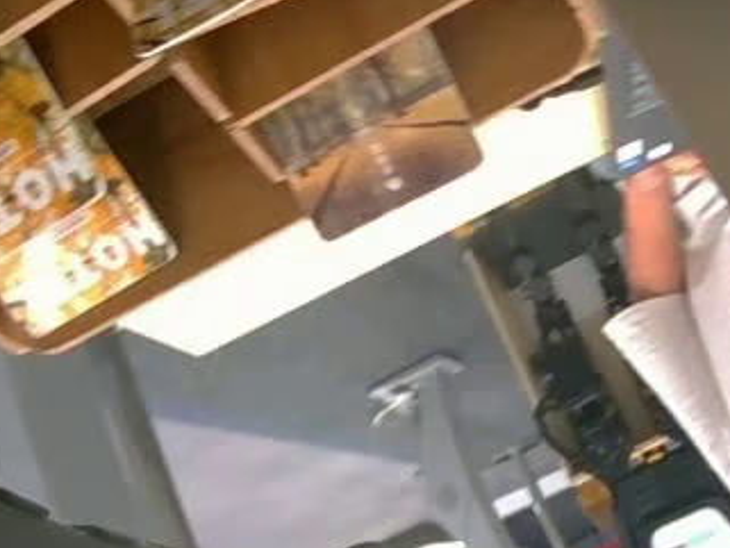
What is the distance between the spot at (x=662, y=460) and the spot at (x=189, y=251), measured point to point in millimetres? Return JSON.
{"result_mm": 1968}
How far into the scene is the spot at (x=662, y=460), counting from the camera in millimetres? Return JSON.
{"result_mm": 2076}
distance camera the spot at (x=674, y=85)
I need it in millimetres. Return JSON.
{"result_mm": 425}
